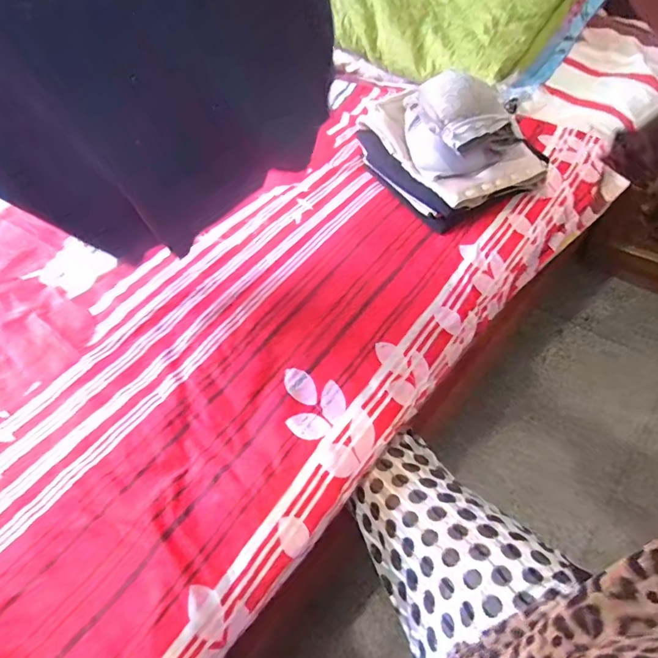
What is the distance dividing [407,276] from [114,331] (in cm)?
45.5

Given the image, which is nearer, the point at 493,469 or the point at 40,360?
the point at 40,360

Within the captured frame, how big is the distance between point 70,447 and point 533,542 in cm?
55.9

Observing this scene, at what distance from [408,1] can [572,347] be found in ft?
3.02

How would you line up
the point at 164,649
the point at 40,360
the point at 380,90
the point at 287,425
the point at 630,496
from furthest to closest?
1. the point at 380,90
2. the point at 630,496
3. the point at 40,360
4. the point at 287,425
5. the point at 164,649

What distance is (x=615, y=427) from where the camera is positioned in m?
1.01

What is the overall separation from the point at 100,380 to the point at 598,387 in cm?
104.6

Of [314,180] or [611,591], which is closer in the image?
[611,591]

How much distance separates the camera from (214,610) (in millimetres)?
466

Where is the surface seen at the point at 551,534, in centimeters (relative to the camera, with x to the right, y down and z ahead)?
(44.8, 41.3, 90.4)

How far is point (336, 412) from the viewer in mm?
578

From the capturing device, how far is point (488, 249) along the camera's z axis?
2.371 feet

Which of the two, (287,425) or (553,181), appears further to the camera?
(553,181)

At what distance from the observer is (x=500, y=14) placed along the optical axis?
38.17 inches

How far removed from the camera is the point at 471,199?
0.72 metres

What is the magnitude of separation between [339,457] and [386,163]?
526mm

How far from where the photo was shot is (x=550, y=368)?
3.667 feet

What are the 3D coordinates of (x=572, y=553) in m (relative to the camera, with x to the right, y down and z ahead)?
(0.473, 0.436, 0.877)

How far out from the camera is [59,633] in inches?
17.45

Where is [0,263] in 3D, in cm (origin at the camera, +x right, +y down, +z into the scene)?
(-56.5, -11.2, 77.4)

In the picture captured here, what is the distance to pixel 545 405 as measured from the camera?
105.5cm

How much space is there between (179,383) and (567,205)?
738 millimetres

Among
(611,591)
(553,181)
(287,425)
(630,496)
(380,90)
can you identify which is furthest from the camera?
(380,90)
